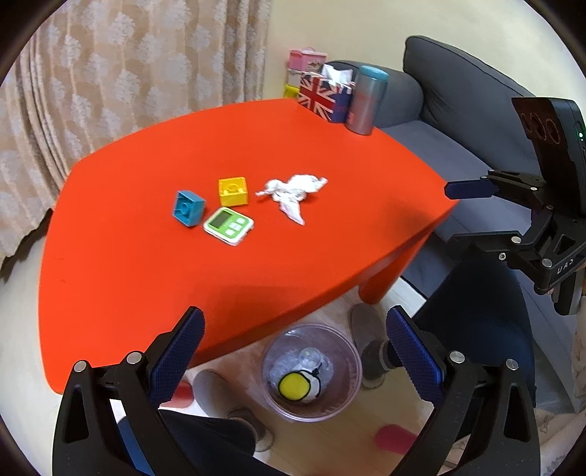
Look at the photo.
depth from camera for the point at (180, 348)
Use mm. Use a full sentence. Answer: The estimated depth of the point at (180, 348) from the camera is 81 mm.
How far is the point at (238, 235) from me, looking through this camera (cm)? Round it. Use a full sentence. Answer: The camera is separated from the point at (238, 235) by 23 cm.
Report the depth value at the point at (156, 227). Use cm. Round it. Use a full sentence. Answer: From the lens, the point at (156, 227) is about 24 cm away.
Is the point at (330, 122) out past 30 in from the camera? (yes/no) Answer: no
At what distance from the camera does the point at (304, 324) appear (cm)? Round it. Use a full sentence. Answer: The camera sees the point at (304, 324) at a depth of 47 cm.
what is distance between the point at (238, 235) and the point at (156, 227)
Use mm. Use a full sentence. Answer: In the real scene, the point at (238, 235) and the point at (156, 227) are separated by 110 mm, point to point.
